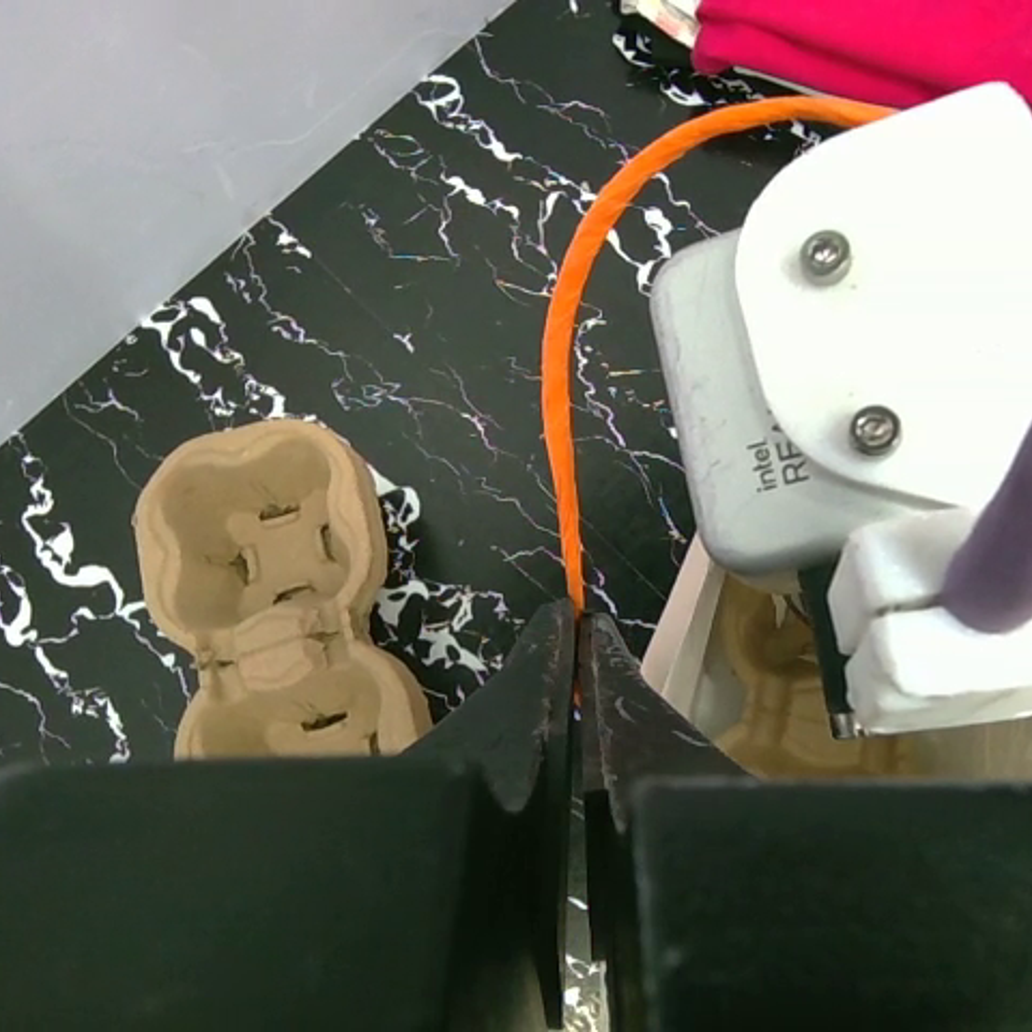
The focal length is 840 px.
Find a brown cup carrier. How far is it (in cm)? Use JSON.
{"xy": [259, 527], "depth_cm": 42.4}
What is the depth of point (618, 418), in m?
0.453
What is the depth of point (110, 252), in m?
0.454
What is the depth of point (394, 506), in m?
0.452
